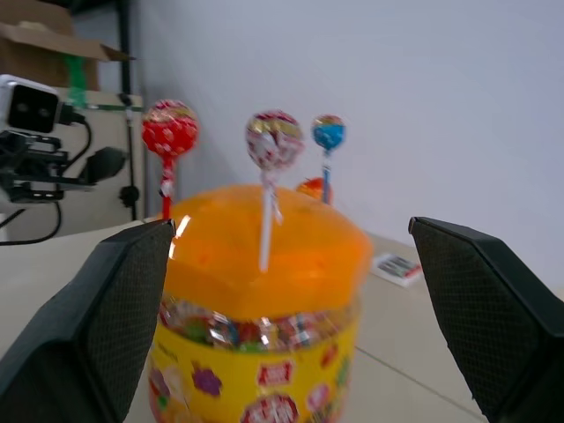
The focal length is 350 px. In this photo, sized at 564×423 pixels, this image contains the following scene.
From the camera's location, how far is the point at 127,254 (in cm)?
7.1

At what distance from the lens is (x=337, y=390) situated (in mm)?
216

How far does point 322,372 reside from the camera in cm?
19.4

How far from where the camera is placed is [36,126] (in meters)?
0.32

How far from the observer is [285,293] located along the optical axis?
0.534 feet

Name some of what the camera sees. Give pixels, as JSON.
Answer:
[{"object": "lollipops", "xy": [273, 139]}]

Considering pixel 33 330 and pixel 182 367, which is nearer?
pixel 33 330

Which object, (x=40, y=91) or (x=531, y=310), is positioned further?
(x=40, y=91)

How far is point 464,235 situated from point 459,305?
0.051 ft

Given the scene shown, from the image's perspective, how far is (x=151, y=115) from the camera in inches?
6.75

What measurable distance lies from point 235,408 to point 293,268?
8.7cm

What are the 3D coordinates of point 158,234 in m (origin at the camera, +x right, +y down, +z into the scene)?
(-0.031, 0.006, 0.091)

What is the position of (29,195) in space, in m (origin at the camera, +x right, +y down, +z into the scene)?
(-0.210, -0.013, 0.292)

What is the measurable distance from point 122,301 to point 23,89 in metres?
0.32

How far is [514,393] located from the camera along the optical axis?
62 millimetres

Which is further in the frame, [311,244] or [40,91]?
[40,91]

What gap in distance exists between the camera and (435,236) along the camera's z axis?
89 millimetres
